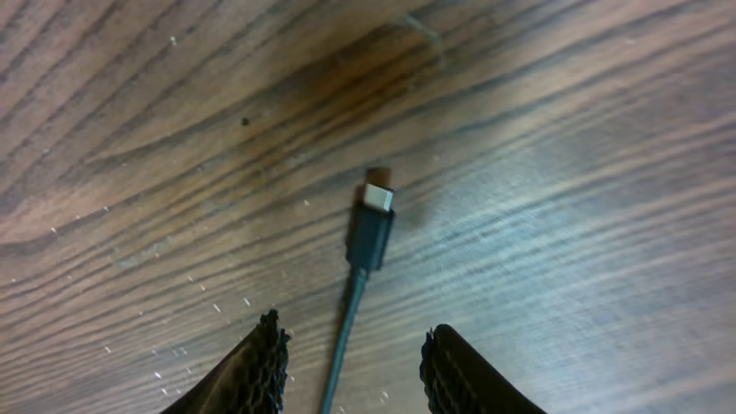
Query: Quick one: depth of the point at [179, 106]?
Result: 10.6 cm
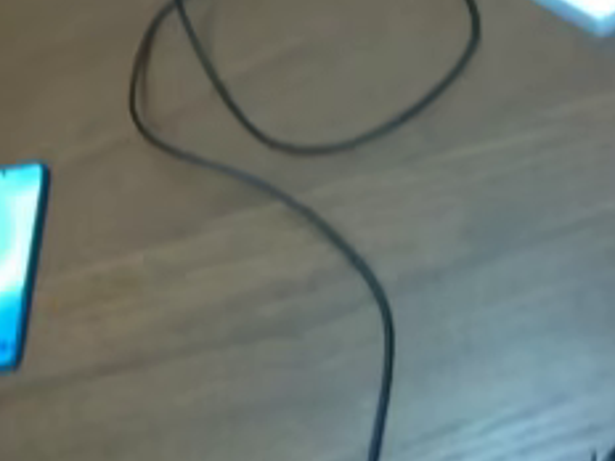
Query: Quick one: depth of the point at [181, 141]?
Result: 61.0 cm
